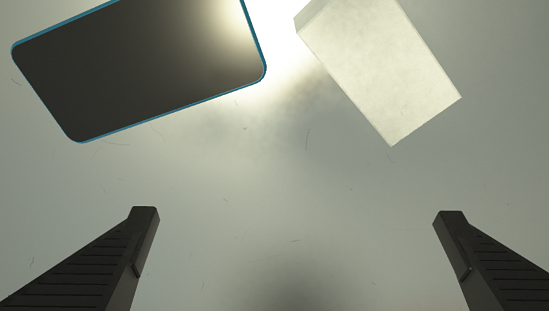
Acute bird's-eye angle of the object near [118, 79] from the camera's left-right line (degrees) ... 20
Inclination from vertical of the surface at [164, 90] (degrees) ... 90
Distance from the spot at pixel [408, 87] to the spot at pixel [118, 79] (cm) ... 16.8
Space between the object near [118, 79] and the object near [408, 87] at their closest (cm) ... 2.3
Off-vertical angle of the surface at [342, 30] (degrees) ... 90
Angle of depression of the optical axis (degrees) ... 62
